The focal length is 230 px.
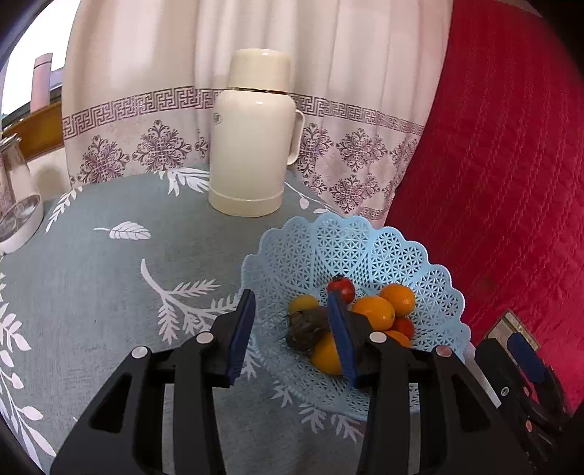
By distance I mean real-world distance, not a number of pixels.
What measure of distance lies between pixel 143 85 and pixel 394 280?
0.578 m

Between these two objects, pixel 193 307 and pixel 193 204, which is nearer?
pixel 193 307

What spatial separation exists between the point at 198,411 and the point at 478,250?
0.989m

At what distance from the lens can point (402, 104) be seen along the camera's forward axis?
65.3 cm

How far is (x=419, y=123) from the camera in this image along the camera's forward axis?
2.582ft

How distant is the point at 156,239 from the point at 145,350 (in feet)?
0.747

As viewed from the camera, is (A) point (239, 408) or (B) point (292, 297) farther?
(B) point (292, 297)

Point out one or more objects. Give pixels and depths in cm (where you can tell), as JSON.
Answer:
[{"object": "cream thermos flask", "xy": [252, 146], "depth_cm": 27.8}, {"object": "red quilted cushion", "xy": [511, 164]}, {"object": "dark rough fruit", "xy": [305, 329], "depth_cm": 15.4}, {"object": "glass jug", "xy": [18, 197]}, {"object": "light blue lattice basket", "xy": [431, 289], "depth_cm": 20.9}]

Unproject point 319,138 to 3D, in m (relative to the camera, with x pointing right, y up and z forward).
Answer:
(0.076, 0.260, 0.533)

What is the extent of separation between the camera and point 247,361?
0.162m

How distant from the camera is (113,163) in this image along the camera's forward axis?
38.1 cm

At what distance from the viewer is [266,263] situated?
0.205 m

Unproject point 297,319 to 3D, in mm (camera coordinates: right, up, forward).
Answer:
(6, -60, 161)

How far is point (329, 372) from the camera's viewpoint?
0.483 ft

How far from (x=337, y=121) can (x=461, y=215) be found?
0.623 metres

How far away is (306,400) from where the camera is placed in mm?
101

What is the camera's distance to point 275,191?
0.340m

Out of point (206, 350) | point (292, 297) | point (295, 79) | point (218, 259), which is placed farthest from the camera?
point (295, 79)
